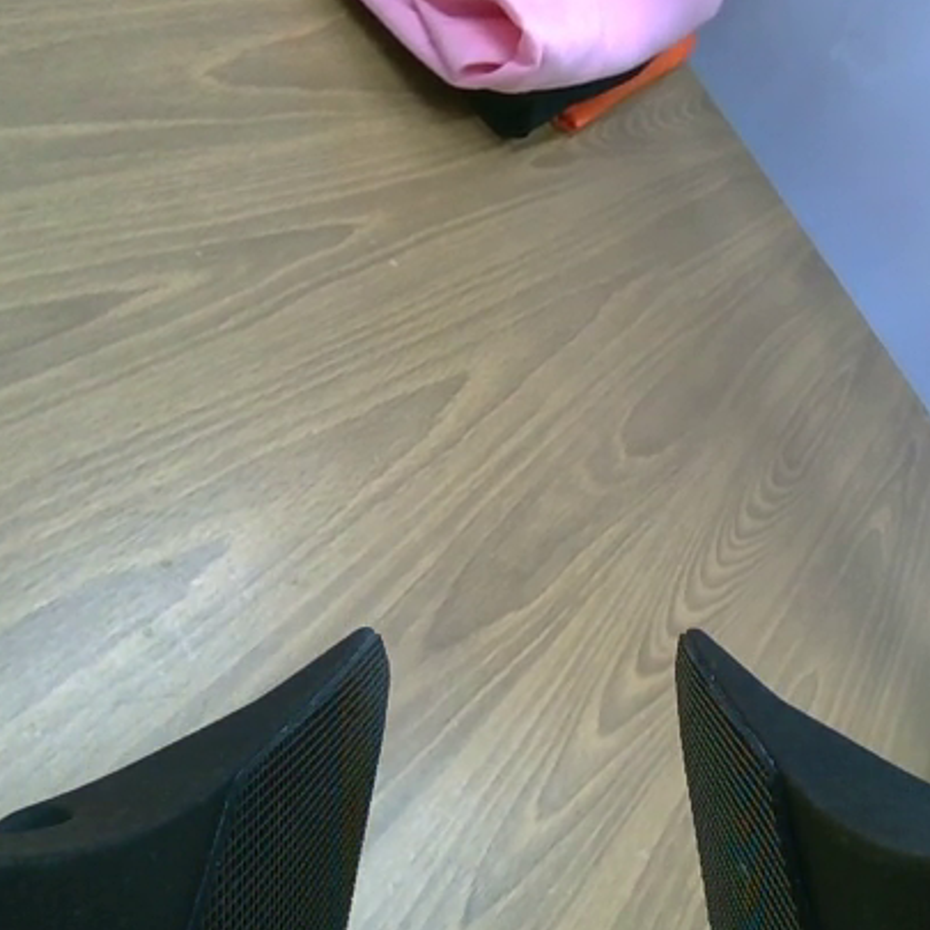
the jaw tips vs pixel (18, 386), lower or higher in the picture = lower
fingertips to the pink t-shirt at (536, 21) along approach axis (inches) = 13.4
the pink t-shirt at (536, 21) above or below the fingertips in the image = above
